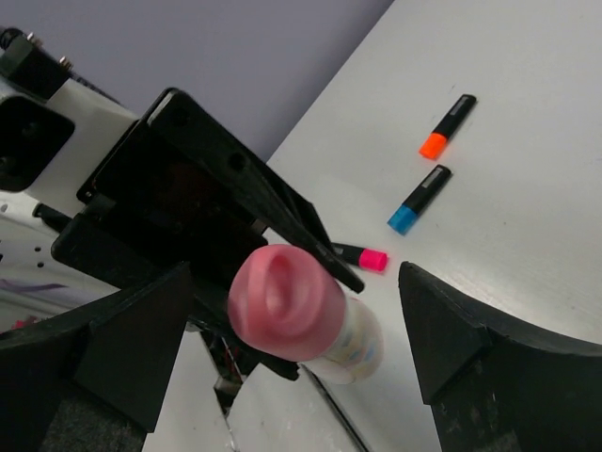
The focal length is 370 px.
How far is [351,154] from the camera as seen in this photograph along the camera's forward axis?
62.5 cm

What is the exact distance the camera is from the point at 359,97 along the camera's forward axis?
0.683 metres

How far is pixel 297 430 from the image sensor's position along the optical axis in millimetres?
448

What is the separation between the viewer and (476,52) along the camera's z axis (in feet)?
1.804

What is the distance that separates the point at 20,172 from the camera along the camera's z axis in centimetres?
15.3

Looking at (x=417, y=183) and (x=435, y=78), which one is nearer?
(x=417, y=183)

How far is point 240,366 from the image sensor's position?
560mm

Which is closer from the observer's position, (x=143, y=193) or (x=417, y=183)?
(x=143, y=193)

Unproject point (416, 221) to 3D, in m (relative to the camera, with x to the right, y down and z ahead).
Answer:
(0.139, -0.002, 0.481)

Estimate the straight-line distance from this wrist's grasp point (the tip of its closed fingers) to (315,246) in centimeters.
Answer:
2.4

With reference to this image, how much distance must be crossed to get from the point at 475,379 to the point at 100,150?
17.8 cm

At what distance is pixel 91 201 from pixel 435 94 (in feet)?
1.717

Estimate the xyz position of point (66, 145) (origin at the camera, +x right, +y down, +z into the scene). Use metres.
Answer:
(-0.107, -0.034, 0.161)

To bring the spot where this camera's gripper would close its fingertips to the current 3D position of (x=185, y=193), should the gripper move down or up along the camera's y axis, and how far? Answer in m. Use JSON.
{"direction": "up", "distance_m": 0.035}

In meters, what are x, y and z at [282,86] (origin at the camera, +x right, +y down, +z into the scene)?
(-0.057, -0.293, 0.787)

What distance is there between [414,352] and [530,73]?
1.602ft

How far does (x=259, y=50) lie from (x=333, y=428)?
0.672 meters

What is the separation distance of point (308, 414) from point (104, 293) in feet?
0.977

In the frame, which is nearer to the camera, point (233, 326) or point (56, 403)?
point (56, 403)

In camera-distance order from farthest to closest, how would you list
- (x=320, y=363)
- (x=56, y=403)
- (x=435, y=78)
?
(x=435, y=78) → (x=320, y=363) → (x=56, y=403)

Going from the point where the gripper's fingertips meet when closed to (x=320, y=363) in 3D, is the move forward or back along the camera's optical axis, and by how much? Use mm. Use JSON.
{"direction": "forward", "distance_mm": 22}

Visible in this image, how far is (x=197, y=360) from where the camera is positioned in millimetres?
637

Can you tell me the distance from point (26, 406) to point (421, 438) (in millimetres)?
382

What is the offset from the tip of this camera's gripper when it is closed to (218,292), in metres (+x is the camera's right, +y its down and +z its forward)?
(-0.040, 0.016, 0.040)

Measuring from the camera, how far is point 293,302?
0.439ft

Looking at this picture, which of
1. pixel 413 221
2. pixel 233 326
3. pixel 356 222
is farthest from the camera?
pixel 356 222

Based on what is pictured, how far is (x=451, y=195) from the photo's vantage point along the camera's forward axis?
1.524 feet
